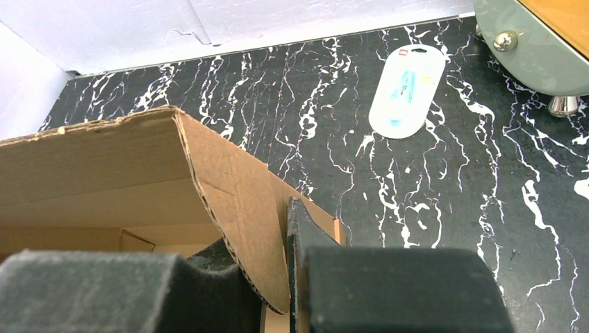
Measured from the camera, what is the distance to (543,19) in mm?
289

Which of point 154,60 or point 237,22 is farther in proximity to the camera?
point 154,60

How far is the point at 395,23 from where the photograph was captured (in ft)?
1.574

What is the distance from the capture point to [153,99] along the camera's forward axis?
1.808ft

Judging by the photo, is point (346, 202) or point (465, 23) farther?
point (465, 23)

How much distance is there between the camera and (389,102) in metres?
0.398

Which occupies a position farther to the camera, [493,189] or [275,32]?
[275,32]

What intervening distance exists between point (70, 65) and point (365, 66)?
2.128 feet

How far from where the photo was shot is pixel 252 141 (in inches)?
17.34

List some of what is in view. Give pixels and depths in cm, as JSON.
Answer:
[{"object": "white oval packet", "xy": [406, 91], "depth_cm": 39.4}]

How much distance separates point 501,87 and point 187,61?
522 mm

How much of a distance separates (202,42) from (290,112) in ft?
0.866

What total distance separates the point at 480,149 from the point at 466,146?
16 millimetres

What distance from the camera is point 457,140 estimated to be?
0.358 metres

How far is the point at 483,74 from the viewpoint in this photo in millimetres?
391

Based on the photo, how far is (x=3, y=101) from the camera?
1.894ft

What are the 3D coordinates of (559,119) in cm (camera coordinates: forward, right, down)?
(33.7, 29.9, -5.7)

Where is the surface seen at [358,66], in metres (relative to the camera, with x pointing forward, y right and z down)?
(0.455, 0.095, -0.156)
